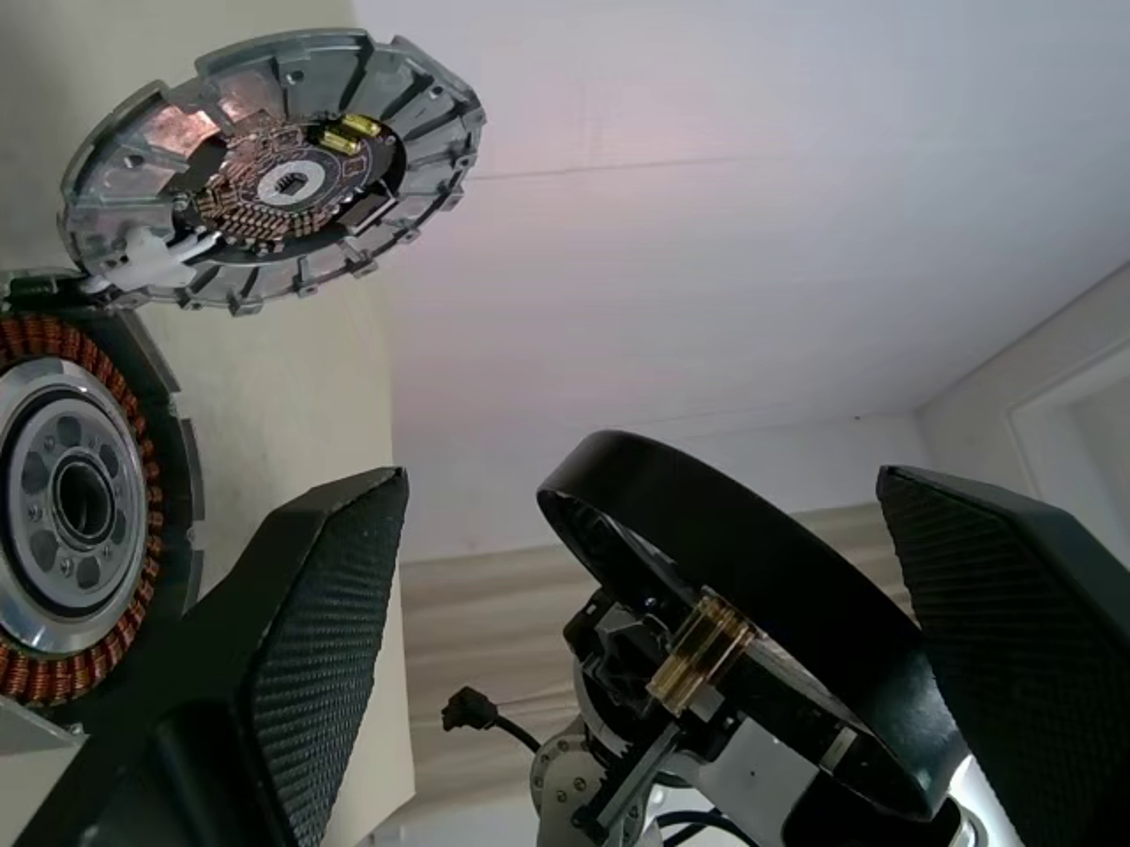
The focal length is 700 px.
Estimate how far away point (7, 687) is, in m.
0.141
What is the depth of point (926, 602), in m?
0.092
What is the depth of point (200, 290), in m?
0.161
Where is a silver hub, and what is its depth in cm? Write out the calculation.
Position in the image: (67, 565)
Edge pixels: (74, 364), (74, 652)
Apparent span = 652 - 364 = 288 px
Physical span ~ 6.9 cm
Distance from the camera = focal length * physical span / apparent span = 700 * 6.9 / 288 = 16.8 cm
